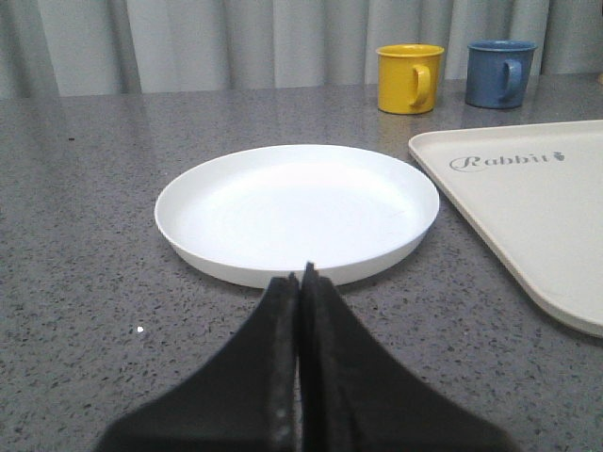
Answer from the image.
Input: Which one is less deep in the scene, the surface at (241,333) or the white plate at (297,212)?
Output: The surface at (241,333).
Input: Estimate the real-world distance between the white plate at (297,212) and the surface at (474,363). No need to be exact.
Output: About 0.16 m.
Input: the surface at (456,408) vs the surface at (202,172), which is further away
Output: The surface at (202,172).
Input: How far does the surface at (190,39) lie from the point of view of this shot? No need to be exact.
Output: About 0.66 m.
